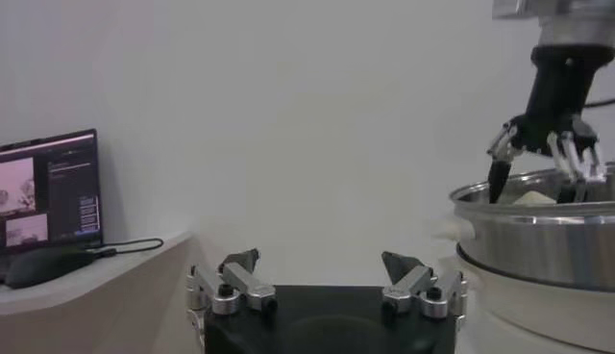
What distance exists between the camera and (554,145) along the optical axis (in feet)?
1.07

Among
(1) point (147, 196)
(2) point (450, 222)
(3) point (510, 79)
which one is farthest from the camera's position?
(1) point (147, 196)

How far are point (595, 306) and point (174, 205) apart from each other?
0.70 meters

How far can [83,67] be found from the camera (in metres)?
0.72

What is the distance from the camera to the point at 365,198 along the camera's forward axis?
2.184 feet

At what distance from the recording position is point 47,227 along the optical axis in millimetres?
689

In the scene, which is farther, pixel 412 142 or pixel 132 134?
pixel 132 134

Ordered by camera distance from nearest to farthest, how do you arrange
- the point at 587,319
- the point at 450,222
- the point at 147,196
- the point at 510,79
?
the point at 587,319 → the point at 450,222 → the point at 510,79 → the point at 147,196

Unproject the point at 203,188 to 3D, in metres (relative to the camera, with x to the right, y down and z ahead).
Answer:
(-0.233, 0.022, 0.696)

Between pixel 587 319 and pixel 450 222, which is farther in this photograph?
pixel 450 222

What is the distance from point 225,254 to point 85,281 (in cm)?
31.4

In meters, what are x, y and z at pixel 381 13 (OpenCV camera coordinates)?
(0.153, -0.343, 0.658)

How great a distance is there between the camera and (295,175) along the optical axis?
2.225ft

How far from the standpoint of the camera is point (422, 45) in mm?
652

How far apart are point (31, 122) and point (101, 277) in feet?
1.82

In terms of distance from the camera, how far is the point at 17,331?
73.0cm

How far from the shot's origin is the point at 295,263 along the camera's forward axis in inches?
26.77

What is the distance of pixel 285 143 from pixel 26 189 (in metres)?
0.59

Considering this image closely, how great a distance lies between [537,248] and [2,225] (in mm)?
986

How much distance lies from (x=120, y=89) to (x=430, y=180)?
0.71 m

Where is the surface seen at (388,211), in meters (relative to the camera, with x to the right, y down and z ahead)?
(0.167, 0.069, 0.662)

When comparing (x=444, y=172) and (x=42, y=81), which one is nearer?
(x=444, y=172)

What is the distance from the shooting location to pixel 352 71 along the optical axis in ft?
2.19
